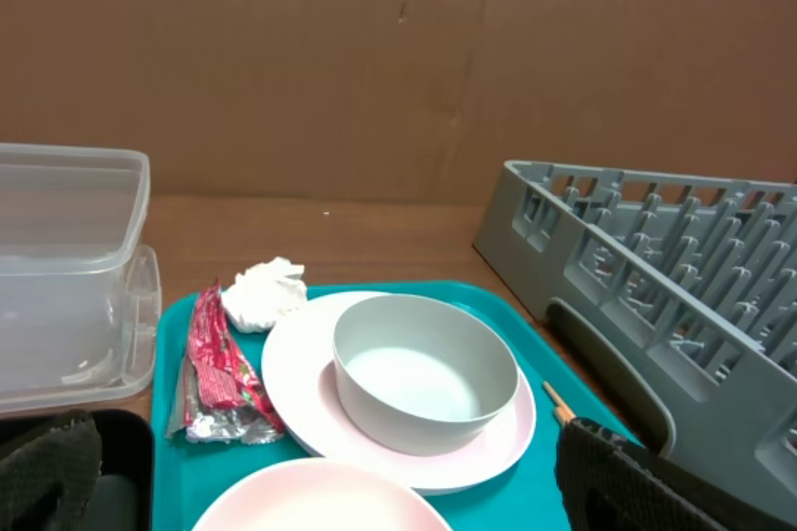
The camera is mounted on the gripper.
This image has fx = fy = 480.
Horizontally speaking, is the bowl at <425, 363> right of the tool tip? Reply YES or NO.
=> YES
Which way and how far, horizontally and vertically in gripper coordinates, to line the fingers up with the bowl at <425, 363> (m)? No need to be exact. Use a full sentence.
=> In the gripper's frame, pointing the fingers straight at the bowl at <425, 363> calls for a shift of 0.07m to the right and 0.15m down.
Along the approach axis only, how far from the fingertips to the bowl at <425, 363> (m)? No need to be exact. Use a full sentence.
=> Along the tool axis, the bowl at <425, 363> sits beyond the tool tip by 0.22m.
